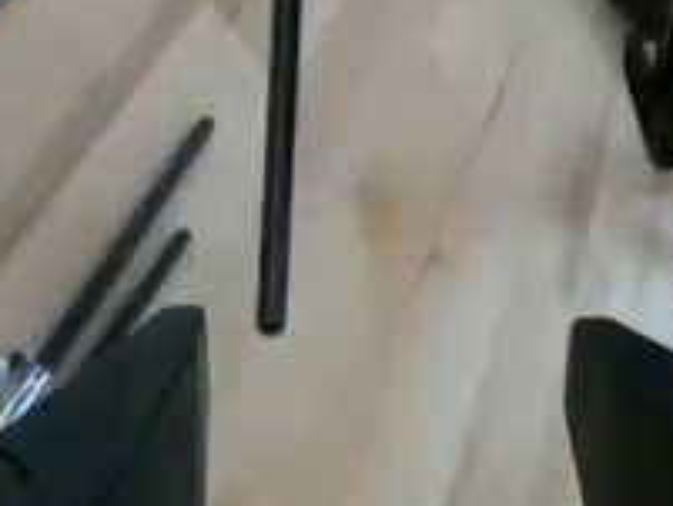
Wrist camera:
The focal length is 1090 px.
Depth of the point at (242, 454) from the viewer? -> 32.0 cm from the camera.
How far away from the viewer does the point at (547, 229) sit? -> Estimated at 49.6 cm.
In terms of distance from the camera, does the point at (480, 28) exceed the point at (390, 92)? Yes or no? -> yes
From where the camera is, is the point at (185, 189) the more distant one compared to the point at (165, 464)? Yes or no? -> yes
In this photo, does the point at (557, 61) lie less than 90 cm from the point the shot was taken from? Yes or no? -> yes
